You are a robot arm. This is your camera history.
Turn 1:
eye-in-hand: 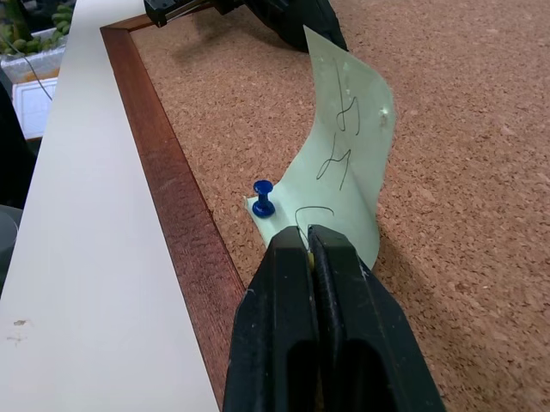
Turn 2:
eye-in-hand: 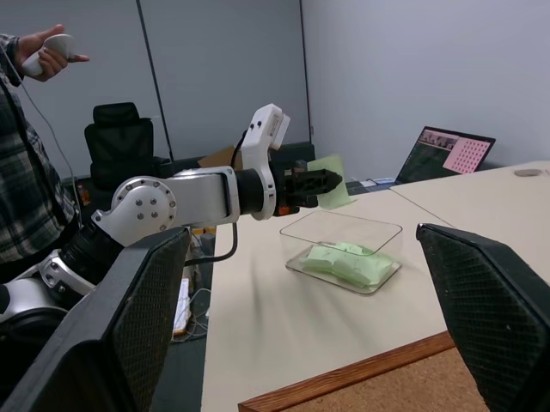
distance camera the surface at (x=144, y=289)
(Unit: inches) Approximately 2.7 inches
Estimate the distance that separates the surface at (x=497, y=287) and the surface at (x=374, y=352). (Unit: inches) Approximately 10.6 inches
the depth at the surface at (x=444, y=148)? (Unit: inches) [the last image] Approximately 42.9 inches
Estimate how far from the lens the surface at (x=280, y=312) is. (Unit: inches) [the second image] Approximately 15.2 inches
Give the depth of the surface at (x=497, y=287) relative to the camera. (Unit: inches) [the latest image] Approximately 2.6 inches
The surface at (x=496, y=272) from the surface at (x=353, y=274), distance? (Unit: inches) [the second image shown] Approximately 14.0 inches
